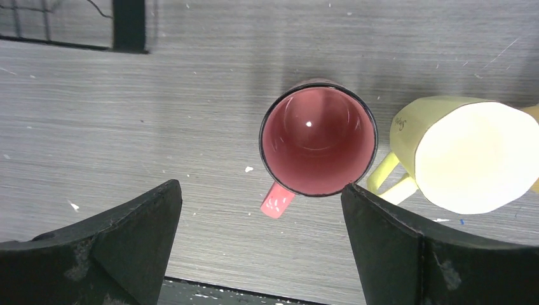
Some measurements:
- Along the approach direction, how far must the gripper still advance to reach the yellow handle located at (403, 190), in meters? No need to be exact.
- 0.04 m.
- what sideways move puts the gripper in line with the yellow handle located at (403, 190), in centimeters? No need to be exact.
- 11 cm to the right.
